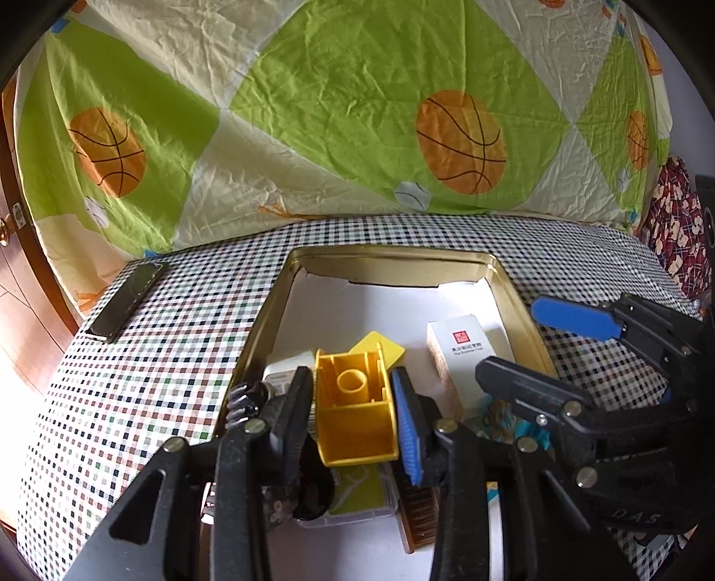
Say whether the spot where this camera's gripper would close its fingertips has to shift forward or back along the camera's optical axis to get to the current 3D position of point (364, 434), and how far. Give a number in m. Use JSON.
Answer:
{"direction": "back", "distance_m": 0.032}

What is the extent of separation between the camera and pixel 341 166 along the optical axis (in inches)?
13.35

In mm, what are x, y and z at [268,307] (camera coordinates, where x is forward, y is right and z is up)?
(203, -62, -1)

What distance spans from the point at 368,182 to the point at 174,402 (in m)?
0.357

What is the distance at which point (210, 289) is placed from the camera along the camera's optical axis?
299 millimetres

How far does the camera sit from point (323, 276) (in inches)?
10.66

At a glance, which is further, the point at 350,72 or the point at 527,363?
the point at 350,72

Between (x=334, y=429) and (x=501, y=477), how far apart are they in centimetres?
6.4

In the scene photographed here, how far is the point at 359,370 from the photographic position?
4.73 inches

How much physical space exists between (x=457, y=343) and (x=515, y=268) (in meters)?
0.200

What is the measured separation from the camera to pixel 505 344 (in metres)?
0.201

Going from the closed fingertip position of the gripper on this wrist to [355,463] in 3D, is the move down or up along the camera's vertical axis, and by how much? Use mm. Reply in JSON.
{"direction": "down", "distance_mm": 28}

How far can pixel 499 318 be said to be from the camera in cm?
21.9

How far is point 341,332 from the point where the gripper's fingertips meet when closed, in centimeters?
9.8

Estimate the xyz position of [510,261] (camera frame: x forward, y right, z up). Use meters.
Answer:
(0.319, 0.215, 0.059)

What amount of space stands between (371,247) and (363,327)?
77 mm

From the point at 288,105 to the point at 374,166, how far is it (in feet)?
0.472

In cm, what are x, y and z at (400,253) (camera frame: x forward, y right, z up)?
(25.0, 4.7, 4.9)

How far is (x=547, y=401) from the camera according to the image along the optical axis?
0.255ft

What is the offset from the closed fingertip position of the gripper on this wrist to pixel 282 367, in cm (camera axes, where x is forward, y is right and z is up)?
(2.4, -3.9, -0.2)

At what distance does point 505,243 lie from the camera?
0.352 m

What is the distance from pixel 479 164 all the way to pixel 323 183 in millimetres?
234

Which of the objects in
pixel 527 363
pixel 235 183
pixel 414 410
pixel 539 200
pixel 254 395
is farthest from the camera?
pixel 539 200

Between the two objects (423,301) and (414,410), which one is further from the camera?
(423,301)

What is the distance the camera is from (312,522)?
10.2cm

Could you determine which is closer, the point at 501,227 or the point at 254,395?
the point at 254,395

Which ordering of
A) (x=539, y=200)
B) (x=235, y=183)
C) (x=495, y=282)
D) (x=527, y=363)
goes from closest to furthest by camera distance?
(x=527, y=363), (x=495, y=282), (x=235, y=183), (x=539, y=200)
